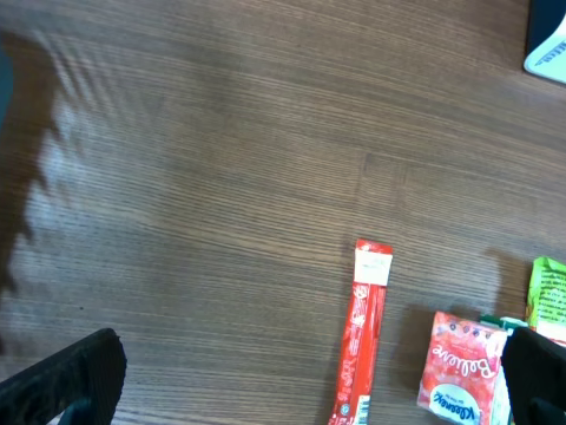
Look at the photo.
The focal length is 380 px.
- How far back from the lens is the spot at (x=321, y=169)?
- That's 30.5 cm.
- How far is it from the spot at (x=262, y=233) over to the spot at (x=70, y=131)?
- The distance is about 15.4 cm.
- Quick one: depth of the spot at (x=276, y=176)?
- 30.0 cm.
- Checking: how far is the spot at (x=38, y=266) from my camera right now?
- Looks like 27.1 cm.
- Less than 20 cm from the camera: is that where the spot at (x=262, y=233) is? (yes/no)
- No
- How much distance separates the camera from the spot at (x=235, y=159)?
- 29.7 cm, roughly.
